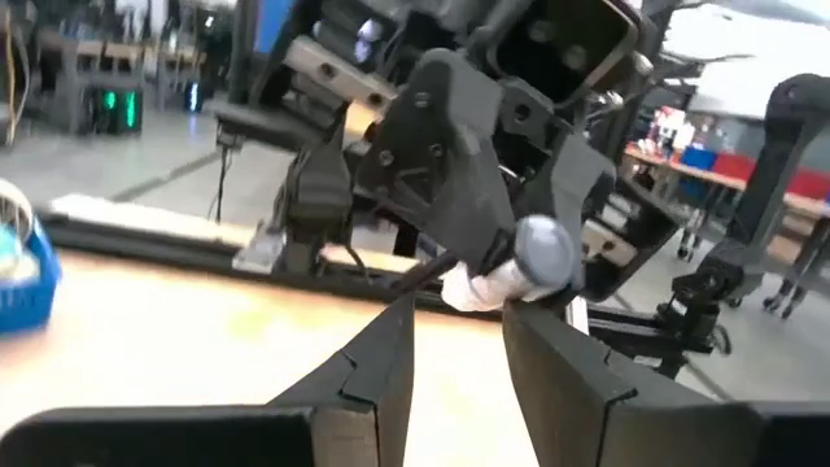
> from the fingertips, is the blue basket at (27, 297) under 90 centimetres away
yes
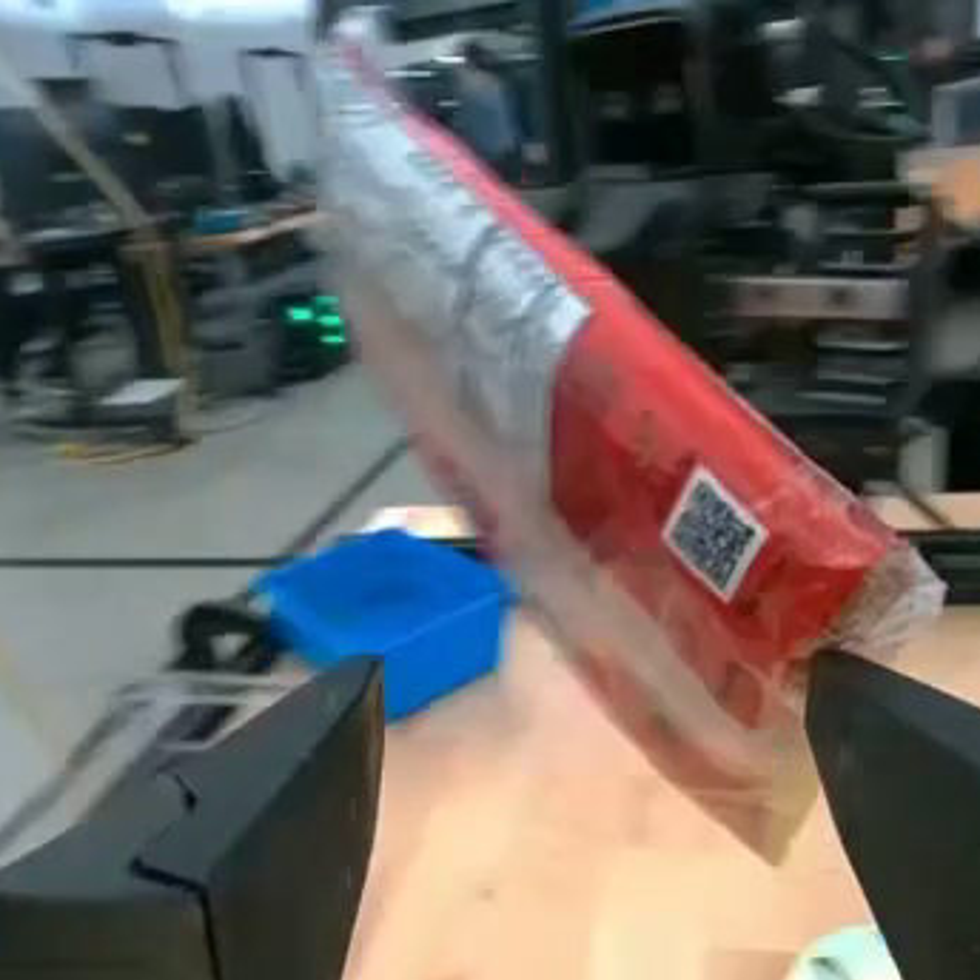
> from the fingertips, is the red food packet under 0.9 centimetres away
no
